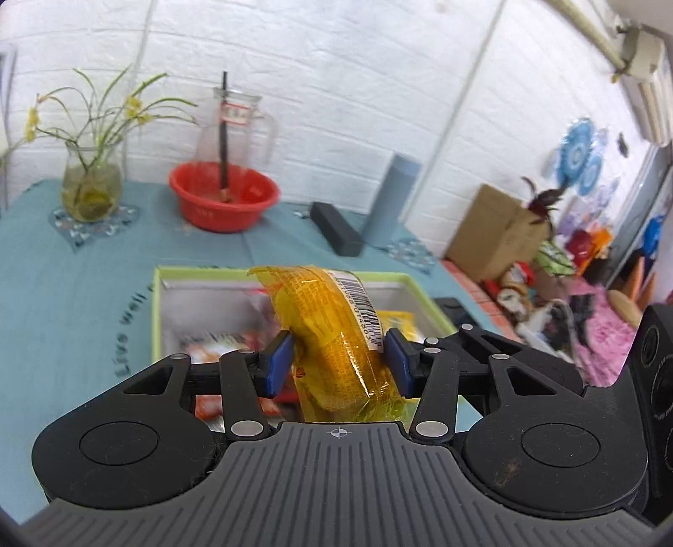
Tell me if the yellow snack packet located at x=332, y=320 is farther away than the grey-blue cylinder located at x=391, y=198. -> No.
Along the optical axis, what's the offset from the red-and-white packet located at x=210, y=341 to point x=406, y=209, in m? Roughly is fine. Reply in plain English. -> The gap is 0.55 meters.
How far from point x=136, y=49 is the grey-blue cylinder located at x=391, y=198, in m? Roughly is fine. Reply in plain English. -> My estimate is 0.55 meters.
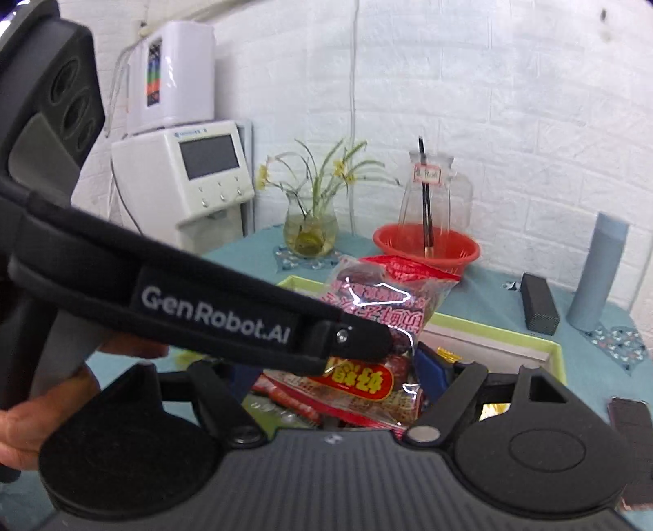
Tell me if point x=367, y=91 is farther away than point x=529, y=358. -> Yes.
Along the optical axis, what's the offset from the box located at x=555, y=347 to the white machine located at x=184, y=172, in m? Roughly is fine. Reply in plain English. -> The gap is 0.39 meters.
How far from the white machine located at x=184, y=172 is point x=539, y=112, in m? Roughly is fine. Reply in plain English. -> My estimate is 0.74 meters.
